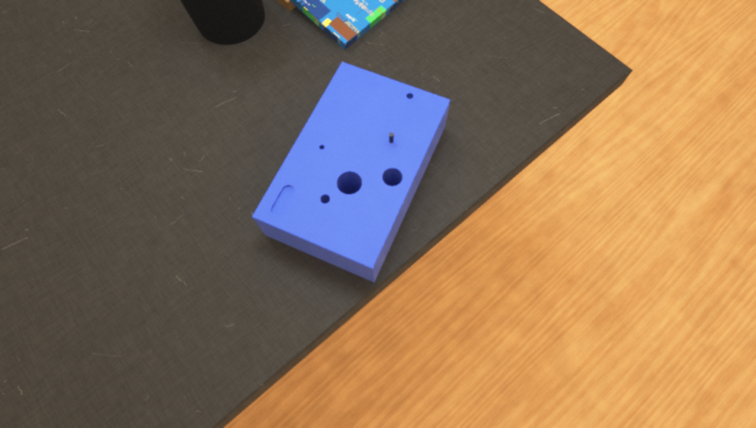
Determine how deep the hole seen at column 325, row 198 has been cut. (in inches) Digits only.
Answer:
0.6
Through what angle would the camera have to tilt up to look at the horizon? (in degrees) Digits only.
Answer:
68
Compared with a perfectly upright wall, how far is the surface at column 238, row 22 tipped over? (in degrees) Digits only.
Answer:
4
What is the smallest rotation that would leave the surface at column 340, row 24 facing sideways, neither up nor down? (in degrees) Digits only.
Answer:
82
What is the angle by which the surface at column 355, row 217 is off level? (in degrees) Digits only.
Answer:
0
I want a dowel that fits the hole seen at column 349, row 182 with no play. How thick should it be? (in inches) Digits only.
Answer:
0.9
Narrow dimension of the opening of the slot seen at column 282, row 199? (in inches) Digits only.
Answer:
0.4
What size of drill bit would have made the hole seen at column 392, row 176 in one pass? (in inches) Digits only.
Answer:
0.7
